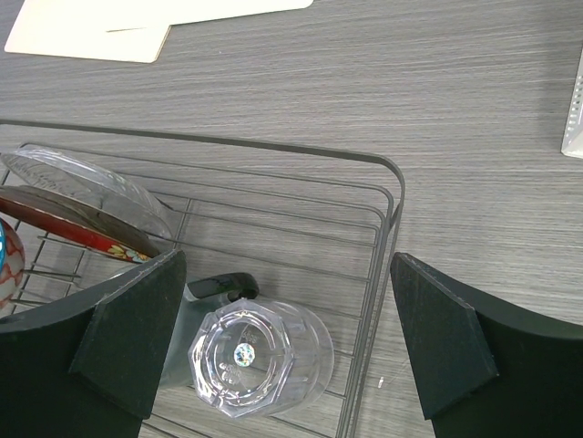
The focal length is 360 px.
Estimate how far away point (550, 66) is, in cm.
32.3
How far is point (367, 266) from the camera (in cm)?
31.4
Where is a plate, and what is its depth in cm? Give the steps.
Position in the image: (47, 169)
Edges: (83, 203), (98, 166)
Apparent span = sqrt((98 - 83)**2 + (203 - 166)**2) = 40 px
True span ~ 3.0 cm
Depth = focal length * true span / apparent span = 360 * 3.0 / 40 = 27.0 cm
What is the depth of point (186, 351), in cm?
23.2
